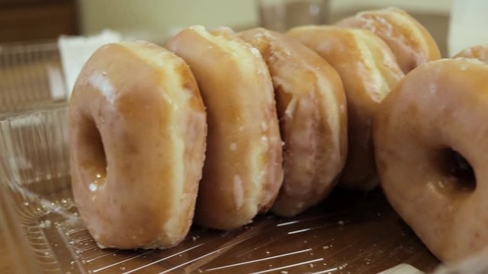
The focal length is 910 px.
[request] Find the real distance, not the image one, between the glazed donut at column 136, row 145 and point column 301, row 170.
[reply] 83 mm.
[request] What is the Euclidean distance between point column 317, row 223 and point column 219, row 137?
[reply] 74 mm.
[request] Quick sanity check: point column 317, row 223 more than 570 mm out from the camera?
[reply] No.
